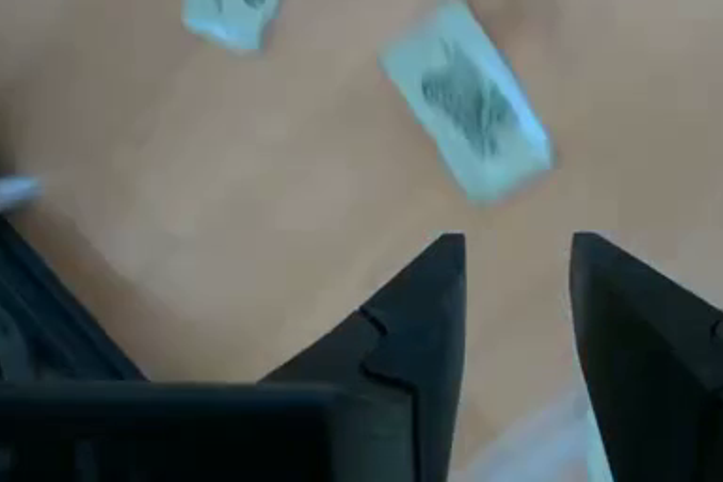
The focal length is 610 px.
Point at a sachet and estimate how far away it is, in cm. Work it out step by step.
Position in the image: (465, 100)
Endpoints: (416, 23), (521, 184)
Span in pixels = √((521 - 416)² + (184 - 23)²) = 192 px
Actual span ≈ 6.4 cm
Depth = focal length · actual span / span in pixels = 610 · 6.4 / 192 = 20.3 cm
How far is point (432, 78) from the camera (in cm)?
20.4
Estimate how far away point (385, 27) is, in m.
0.20
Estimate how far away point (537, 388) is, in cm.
22.1
